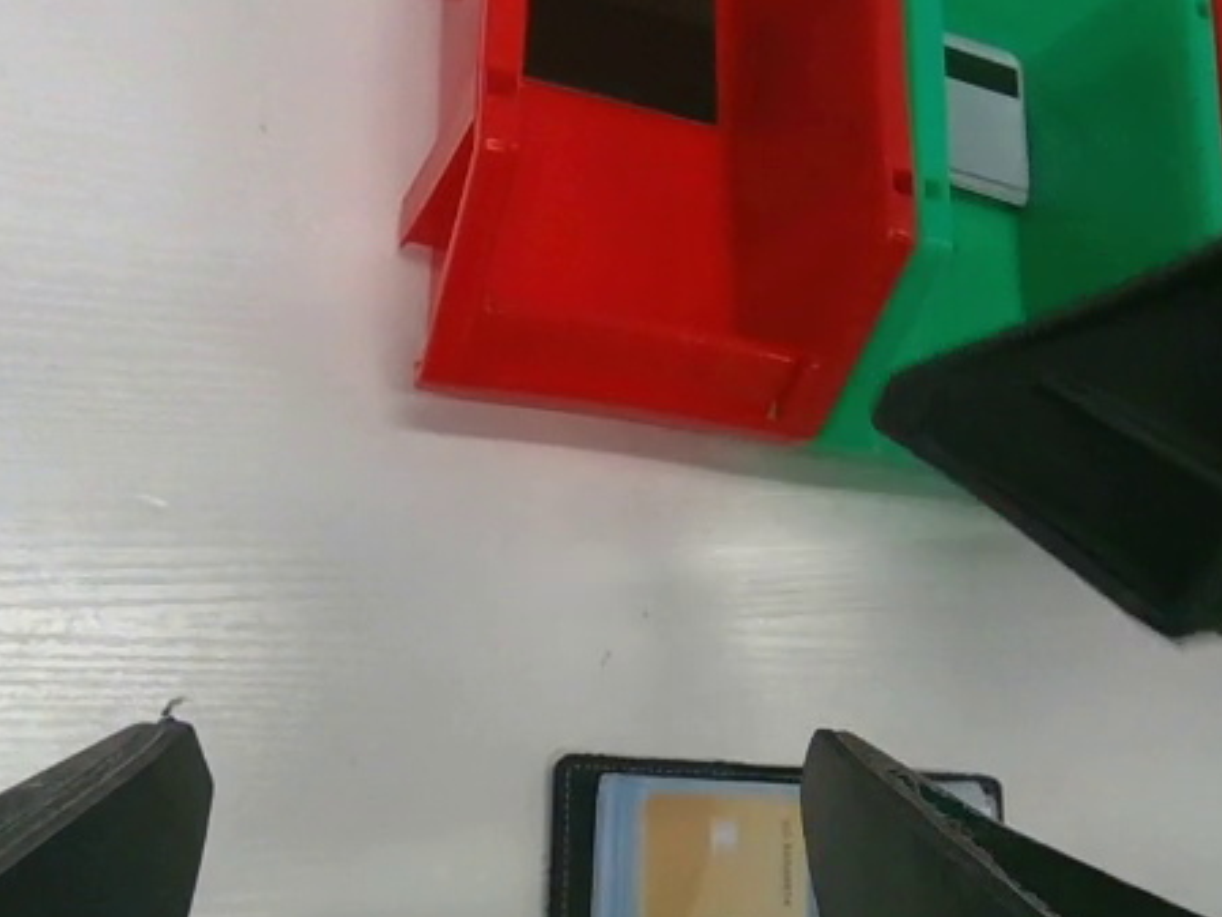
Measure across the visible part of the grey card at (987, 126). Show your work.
Actual span: about 5.9 cm
Edges: (985, 43), (990, 201)
Apparent span = sqrt((990 - 985)^2 + (201 - 43)^2) = 158 px
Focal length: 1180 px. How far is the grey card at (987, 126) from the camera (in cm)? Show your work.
Depth = focal length * actual span / apparent span = 1180 * 5.9 / 158 = 44.1 cm
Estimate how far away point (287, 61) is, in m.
0.34
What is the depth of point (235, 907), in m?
0.30
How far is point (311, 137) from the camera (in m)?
0.34
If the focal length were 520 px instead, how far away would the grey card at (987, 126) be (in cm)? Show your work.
Depth = focal length * actual span / apparent span = 520 * 5.9 / 158 = 19.4 cm
